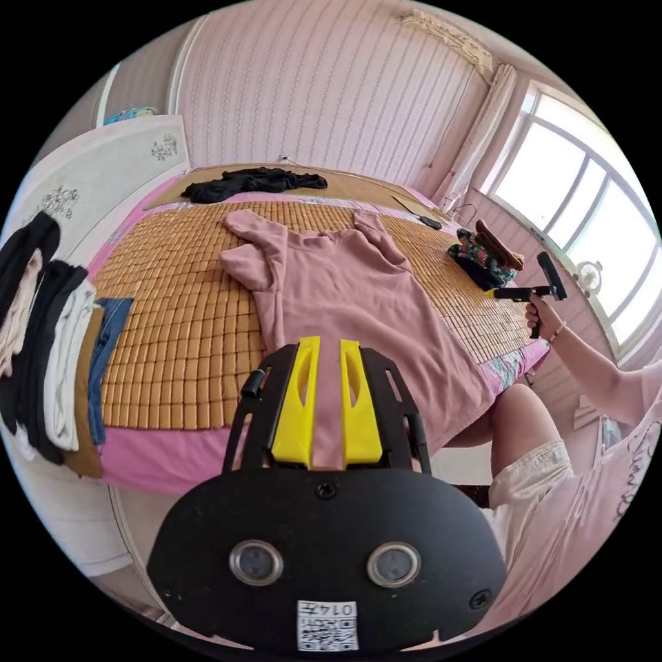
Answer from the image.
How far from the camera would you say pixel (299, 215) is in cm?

65.8

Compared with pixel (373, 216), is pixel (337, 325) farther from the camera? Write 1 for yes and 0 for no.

0

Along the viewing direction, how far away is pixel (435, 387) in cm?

37.6

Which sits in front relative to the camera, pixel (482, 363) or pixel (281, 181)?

pixel (482, 363)

